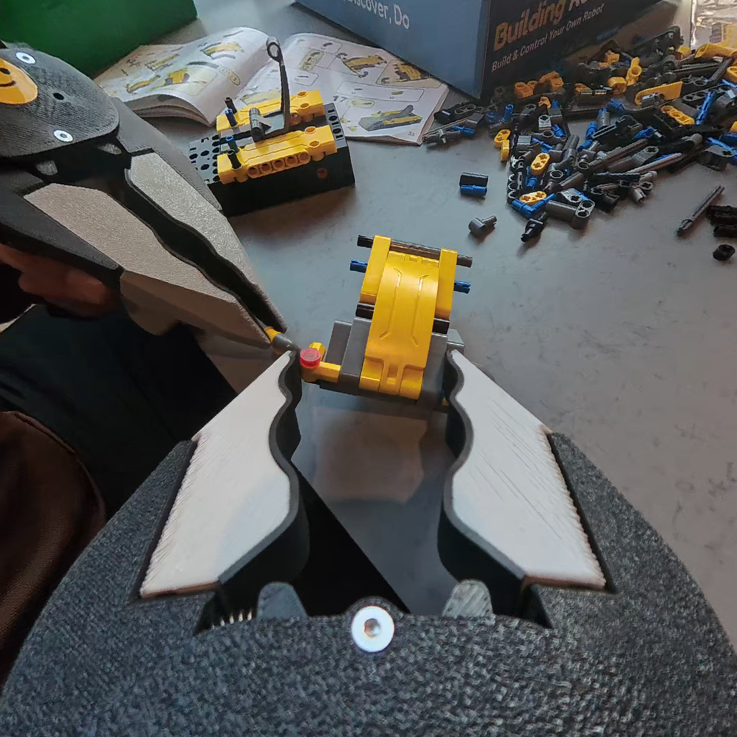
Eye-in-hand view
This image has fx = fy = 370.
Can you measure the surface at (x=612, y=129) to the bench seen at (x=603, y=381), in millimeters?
176 millimeters

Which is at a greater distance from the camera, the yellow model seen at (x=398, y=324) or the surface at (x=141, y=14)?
The surface at (x=141, y=14)

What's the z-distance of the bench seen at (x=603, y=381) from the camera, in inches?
6.4 inches

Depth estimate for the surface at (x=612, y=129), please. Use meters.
0.236 meters

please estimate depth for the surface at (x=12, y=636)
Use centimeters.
17.0 centimeters

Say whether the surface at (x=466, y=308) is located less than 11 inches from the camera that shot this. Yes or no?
Yes

